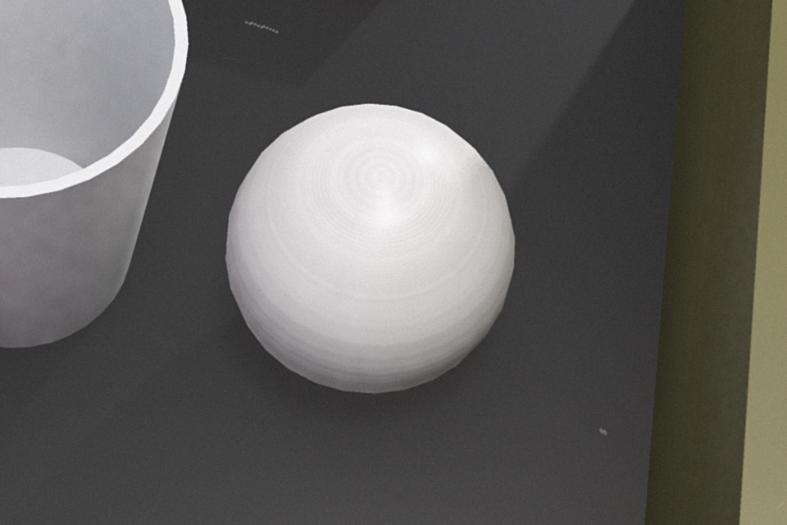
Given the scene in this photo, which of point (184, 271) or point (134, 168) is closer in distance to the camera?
point (134, 168)

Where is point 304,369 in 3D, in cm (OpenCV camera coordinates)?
(-2.2, 2.7, 79.8)

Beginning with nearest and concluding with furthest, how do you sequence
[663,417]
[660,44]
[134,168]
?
1. [134,168]
2. [663,417]
3. [660,44]

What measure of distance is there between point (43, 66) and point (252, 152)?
0.069 meters

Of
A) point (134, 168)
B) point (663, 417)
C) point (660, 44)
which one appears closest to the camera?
point (134, 168)

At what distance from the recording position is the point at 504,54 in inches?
34.93

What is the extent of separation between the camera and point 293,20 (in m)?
0.887

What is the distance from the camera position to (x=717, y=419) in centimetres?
69.5

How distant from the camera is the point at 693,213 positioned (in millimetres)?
803

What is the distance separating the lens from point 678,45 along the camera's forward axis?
893 mm

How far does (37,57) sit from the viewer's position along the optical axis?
32.50 inches

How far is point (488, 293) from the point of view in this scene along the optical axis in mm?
792

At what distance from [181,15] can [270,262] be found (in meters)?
0.066

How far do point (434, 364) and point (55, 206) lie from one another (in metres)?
0.110

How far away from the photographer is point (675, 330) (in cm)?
80.7

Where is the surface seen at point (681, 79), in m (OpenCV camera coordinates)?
(0.080, -0.051, 0.882)

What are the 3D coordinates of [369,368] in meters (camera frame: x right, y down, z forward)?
(-0.006, 0.027, 0.790)

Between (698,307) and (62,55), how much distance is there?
0.183m

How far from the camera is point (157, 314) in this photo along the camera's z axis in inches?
33.05

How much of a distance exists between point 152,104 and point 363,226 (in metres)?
0.064

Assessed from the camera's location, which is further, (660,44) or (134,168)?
(660,44)

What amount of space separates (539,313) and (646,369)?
0.032 meters
